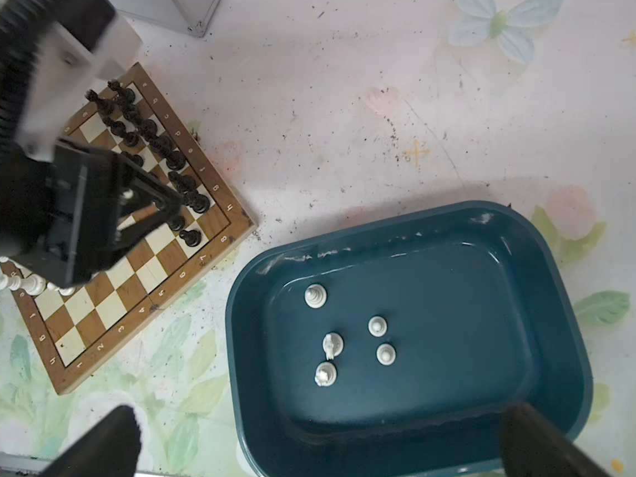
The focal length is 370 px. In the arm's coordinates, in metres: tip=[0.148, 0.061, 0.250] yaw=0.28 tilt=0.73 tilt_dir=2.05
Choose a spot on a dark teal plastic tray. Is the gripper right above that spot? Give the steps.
Dark teal plastic tray: pixel (454, 270)
Spot straight below the gripper: (364, 344)
Error right in the image ≈ 0.081 m
Error up in the image ≈ 0.058 m
Image right, in the arm's axes = (cos(yaw), sin(yaw)) = (cos(0.28), sin(0.28)) = (0.961, 0.276)
Image up, in the arm's axes = (-sin(yaw), cos(yaw)) = (-0.276, 0.961)
Move = error right * image right + error up * image up = 0.081 * (0.961, 0.276) + 0.058 * (-0.276, 0.961) = (0.062, 0.078) m
Target = tip + move = (0.148, 0.061) + (0.062, 0.078) = (0.210, 0.139) m
Length of the move = sqrt(0.062^2 + 0.078^2) = 0.100 m
Lined up (within 0.02 m)? 0.100 >= 0.02, so no
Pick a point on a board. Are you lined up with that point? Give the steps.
Board: pixel (80, 326)
Spot straight below the gripper: (364, 344)
Error right in the image ≈ -0.274 m
Error up in the image ≈ 0.015 m
Image right, in the arm's axes = (cos(yaw), sin(yaw)) = (cos(0.28), sin(0.28)) = (0.961, 0.276)
Image up, in the arm's axes = (-sin(yaw), cos(yaw)) = (-0.276, 0.961)
Move = error right * image right + error up * image up = -0.274 * (0.961, 0.276) + 0.015 * (-0.276, 0.961) = (-0.267, -0.061) m
Target = tip + move = (0.148, 0.061) + (-0.267, -0.061) = (-0.119, 0.000) m
Length of the move = sqrt((-0.267)^2 + (-0.061)^2) = 0.274 m
Lined up (within 0.02 m)? 0.274 >= 0.02, so no
